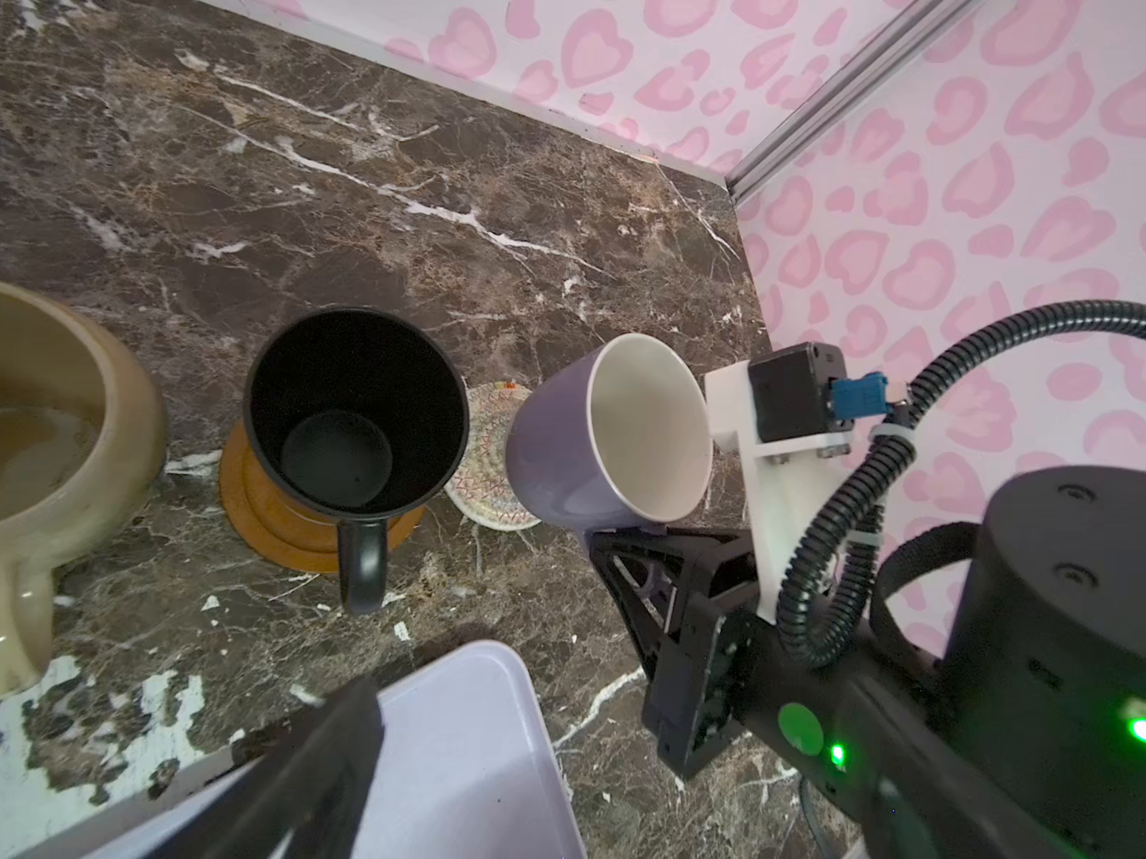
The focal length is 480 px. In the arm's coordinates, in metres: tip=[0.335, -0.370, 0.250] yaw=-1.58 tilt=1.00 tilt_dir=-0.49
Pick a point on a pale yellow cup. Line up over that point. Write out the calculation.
Pale yellow cup: at (47, 401)
Spot straight below the gripper: (355, 660)
Gap right in the picture ≈ -0.149 m
Gap up in the picture ≈ 0.107 m
Picture right, in the arm's axes = (cos(yaw), sin(yaw)) = (cos(-1.58), sin(-1.58)) = (-0.009, -1.000)
Picture up, in the arm's axes = (-sin(yaw), cos(yaw)) = (1.000, -0.009)
Move = gap right * picture right + gap up * picture up = -0.149 * (-0.009, -1.000) + 0.107 * (1.000, -0.009) = (0.108, 0.148) m
Target = tip + move = (0.335, -0.370) + (0.108, 0.148) = (0.443, -0.222) m
Length of the move = sqrt(0.108^2 + 0.148^2) = 0.183 m
Lined up to begin with (within 0.02 m)? 0.183 >= 0.02, so no
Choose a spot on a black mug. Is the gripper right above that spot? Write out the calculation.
Black mug: at (358, 413)
Spot straight below the gripper: (355, 660)
Gap right in the picture ≈ -0.024 m
Gap up in the picture ≈ 0.129 m
Picture right, in the arm's axes = (cos(yaw), sin(yaw)) = (cos(-1.58), sin(-1.58)) = (-0.009, -1.000)
Picture up, in the arm's axes = (-sin(yaw), cos(yaw)) = (1.000, -0.009)
Move = gap right * picture right + gap up * picture up = -0.024 * (-0.009, -1.000) + 0.129 * (1.000, -0.009) = (0.129, 0.023) m
Target = tip + move = (0.335, -0.370) + (0.129, 0.023) = (0.464, -0.347) m
Length of the move = sqrt(0.129^2 + 0.023^2) = 0.131 m
Lined up (within 0.02 m)? 0.131 >= 0.02, so no
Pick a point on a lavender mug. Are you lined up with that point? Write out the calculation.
Lavender mug: at (587, 481)
Spot straight below the gripper: (355, 660)
Gap right in the picture ≈ 0.055 m
Gap up in the picture ≈ 0.073 m
Picture right, in the arm's axes = (cos(yaw), sin(yaw)) = (cos(-1.58), sin(-1.58)) = (-0.009, -1.000)
Picture up, in the arm's axes = (-sin(yaw), cos(yaw)) = (1.000, -0.009)
Move = gap right * picture right + gap up * picture up = 0.055 * (-0.009, -1.000) + 0.073 * (1.000, -0.009) = (0.073, -0.056) m
Target = tip + move = (0.335, -0.370) + (0.073, -0.056) = (0.408, -0.426) m
Length of the move = sqrt(0.073^2 + (-0.056)^2) = 0.092 m
Lined up (within 0.02 m)? 0.092 >= 0.02, so no
